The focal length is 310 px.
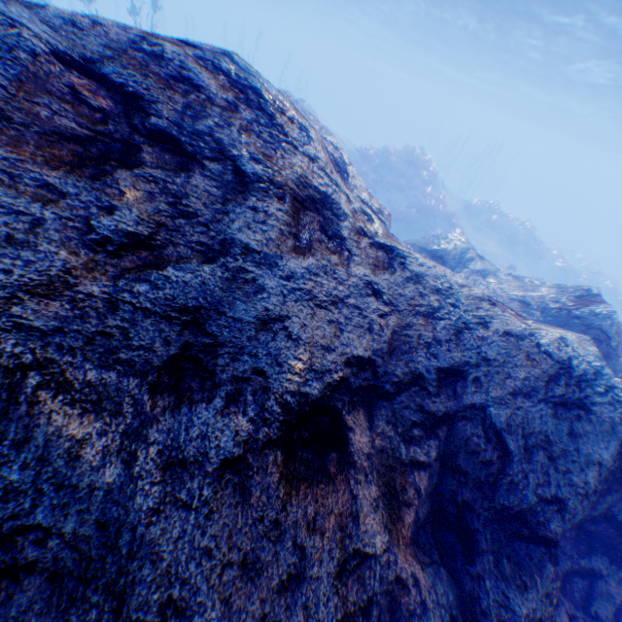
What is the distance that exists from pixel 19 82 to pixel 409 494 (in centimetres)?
399

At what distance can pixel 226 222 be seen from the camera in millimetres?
2277

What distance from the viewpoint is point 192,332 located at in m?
2.03

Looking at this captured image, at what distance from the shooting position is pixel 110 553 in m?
1.57

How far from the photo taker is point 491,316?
146 inches

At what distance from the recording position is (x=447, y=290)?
3754 millimetres

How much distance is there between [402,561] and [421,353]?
1728 mm

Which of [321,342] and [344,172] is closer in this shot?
[321,342]

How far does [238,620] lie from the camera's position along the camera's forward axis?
171cm

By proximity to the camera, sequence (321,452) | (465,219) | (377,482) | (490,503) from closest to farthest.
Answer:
(321,452)
(377,482)
(490,503)
(465,219)

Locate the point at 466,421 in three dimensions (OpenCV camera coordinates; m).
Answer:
(1.54, 1.10, 3.10)

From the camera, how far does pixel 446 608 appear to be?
98.9 inches

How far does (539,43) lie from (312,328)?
29921 mm

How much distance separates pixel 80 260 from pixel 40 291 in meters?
0.24

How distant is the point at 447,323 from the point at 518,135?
10047 centimetres

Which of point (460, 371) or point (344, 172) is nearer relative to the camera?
point (460, 371)

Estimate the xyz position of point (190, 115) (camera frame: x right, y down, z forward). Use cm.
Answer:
(-96, -155, 246)

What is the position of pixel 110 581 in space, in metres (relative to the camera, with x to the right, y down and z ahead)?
(-1.01, 1.36, 1.56)

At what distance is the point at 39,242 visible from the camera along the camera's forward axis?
1.63m

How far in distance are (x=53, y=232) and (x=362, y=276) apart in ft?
7.66

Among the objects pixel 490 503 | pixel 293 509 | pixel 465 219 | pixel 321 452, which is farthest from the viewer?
pixel 465 219

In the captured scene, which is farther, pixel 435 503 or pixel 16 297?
pixel 435 503

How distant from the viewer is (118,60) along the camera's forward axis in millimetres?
2367
